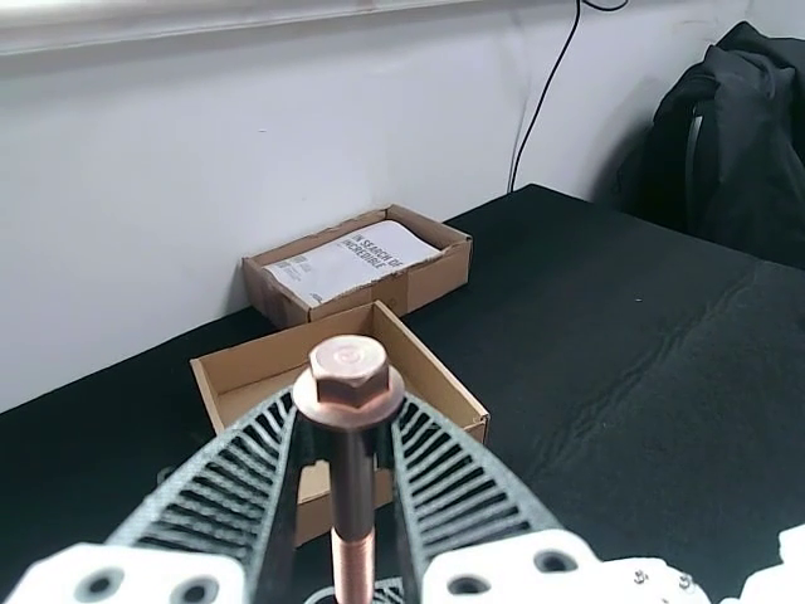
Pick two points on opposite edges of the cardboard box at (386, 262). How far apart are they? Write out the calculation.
Real size ≈ 20.7 cm
Edge pixels: (259, 310), (463, 234)
Apparent size = √((463 − 259)² + (310 − 234)²) = 218 px
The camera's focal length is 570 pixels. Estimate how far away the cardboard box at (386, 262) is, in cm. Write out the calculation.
Depth = focal length × real size ÷ apparent size = 570 × 20.7 ÷ 218 = 54.1 cm
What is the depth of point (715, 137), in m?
0.823
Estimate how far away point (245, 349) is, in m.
0.429
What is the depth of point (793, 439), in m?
0.414
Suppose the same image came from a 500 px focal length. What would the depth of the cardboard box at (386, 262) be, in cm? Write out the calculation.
Depth = focal length × real size ÷ apparent size = 500 × 20.7 ÷ 218 = 47.5 cm
